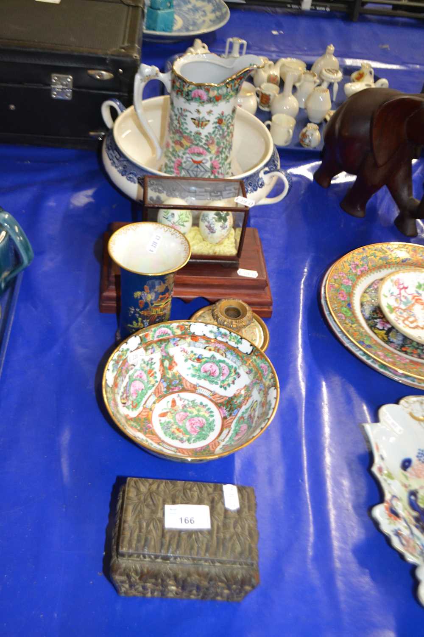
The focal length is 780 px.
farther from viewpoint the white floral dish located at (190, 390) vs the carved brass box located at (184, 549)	white floral dish
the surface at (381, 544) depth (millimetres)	1020
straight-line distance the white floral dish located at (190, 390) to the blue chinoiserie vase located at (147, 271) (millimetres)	179
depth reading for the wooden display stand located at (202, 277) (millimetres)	1224
